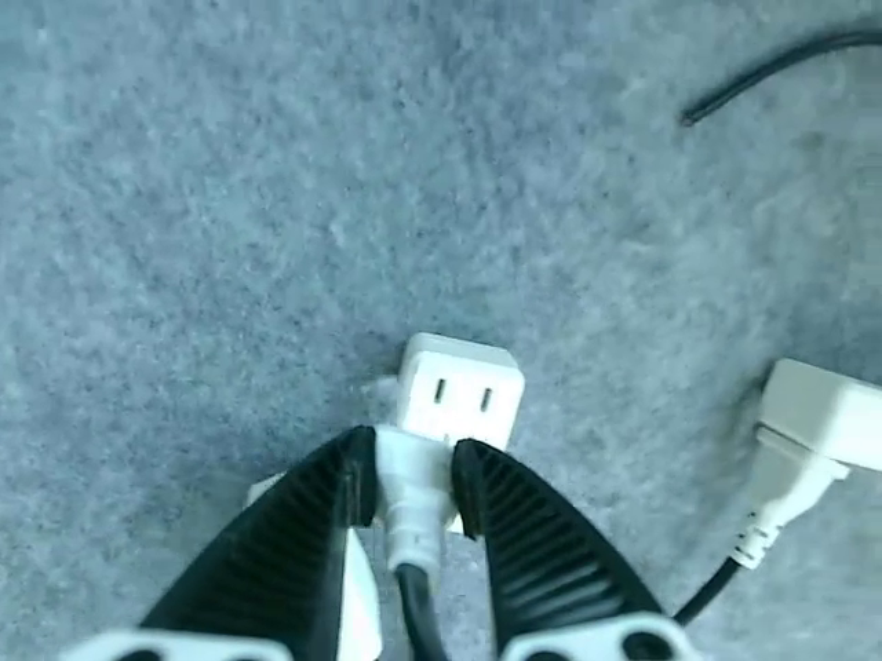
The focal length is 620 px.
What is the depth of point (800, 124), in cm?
17.0
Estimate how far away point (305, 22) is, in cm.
15.0
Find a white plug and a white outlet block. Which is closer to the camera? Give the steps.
White plug: at (409, 500), depth ≈ 11.6 cm
White outlet block: at (462, 393), depth ≈ 15.1 cm
Compare the depths: 11.6 < 15.1
Closer: white plug
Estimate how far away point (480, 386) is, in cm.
15.2
